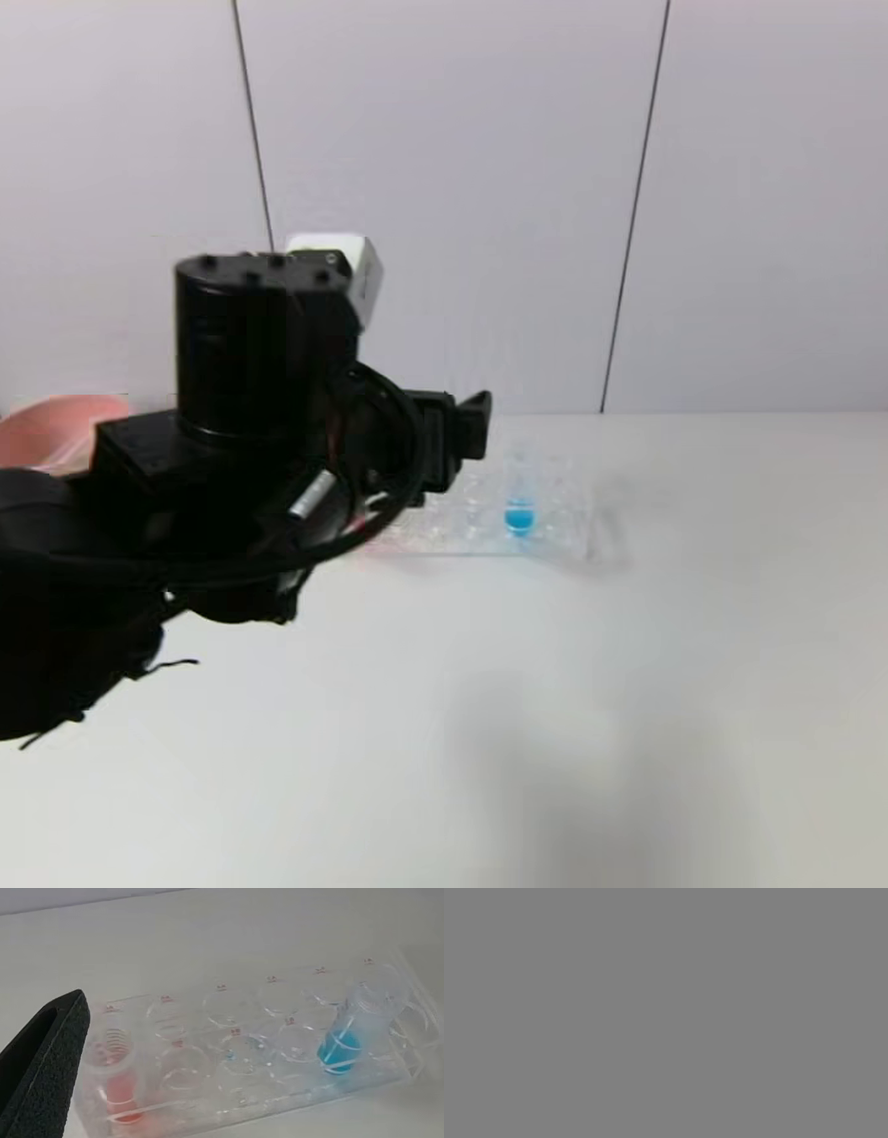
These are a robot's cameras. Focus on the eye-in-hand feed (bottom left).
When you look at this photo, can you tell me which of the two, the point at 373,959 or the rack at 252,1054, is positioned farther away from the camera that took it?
The point at 373,959
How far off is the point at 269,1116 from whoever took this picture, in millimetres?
365mm
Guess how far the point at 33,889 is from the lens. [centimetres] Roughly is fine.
45cm
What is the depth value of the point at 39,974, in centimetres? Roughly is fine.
43cm
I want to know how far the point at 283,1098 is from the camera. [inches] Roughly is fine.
15in
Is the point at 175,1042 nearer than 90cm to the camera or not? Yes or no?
Yes
